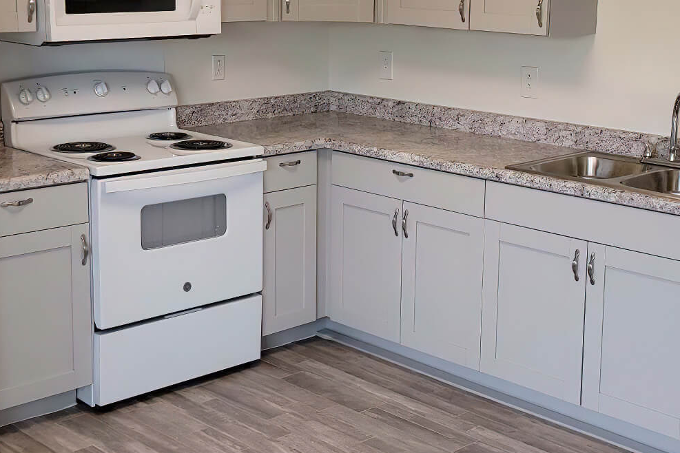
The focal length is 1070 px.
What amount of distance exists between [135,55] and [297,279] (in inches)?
45.5

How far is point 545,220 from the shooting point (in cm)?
371

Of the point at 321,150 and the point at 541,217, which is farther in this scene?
the point at 321,150

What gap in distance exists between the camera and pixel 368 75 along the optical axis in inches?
202

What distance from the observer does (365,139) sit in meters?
4.45

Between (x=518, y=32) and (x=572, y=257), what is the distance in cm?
96

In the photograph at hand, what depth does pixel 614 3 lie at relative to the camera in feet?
13.4

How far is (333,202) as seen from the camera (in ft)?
14.8

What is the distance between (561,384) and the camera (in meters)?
3.78

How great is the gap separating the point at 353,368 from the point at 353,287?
340mm

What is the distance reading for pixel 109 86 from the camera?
14.2ft

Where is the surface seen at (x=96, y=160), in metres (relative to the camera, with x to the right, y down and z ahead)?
(-0.88, -0.24, 3.89)

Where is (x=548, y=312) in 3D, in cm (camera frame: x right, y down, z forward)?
(74, 30, 377)

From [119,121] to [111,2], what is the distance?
594mm

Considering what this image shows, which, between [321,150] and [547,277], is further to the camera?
[321,150]

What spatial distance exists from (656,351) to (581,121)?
3.82 feet

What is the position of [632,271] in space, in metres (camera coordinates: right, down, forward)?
(0.96, 0.15, 3.47)

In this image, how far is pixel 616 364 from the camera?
3.58 metres

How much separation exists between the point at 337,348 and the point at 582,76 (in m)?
1.54

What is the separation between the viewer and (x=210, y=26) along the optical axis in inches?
168
